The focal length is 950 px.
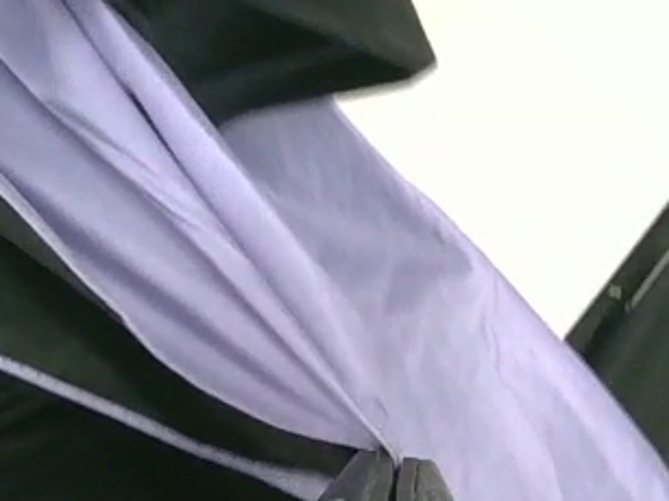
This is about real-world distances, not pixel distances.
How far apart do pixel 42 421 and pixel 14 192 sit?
0.220 ft

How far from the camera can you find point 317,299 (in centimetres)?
18.7

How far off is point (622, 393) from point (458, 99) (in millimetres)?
118

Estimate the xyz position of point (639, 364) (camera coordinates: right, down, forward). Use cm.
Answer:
(11.2, 4.1, 33.4)

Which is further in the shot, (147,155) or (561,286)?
(561,286)

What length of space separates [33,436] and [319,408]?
0.075 meters

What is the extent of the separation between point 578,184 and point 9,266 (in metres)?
0.214

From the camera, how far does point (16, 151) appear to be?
0.190 meters

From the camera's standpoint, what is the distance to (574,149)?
1.125ft

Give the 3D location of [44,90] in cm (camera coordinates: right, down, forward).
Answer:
(-5.5, -3.0, 19.2)

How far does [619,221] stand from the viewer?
1.134 feet

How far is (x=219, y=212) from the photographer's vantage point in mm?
189

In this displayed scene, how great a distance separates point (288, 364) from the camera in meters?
0.187

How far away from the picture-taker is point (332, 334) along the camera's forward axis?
18.7 centimetres

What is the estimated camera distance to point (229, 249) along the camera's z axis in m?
0.187

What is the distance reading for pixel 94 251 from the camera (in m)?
0.187

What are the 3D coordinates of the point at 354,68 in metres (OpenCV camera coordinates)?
(0.005, -0.037, 0.203)

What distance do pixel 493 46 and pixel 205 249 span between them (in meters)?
0.184

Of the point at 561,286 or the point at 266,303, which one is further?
the point at 561,286
